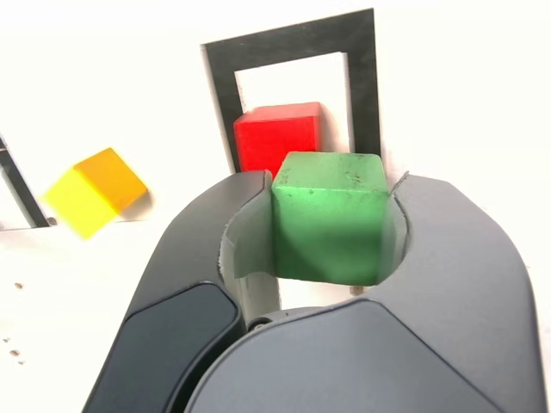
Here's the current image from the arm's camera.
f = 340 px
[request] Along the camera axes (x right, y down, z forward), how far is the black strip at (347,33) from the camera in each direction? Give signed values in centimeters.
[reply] (3.9, -9.2, 17.6)
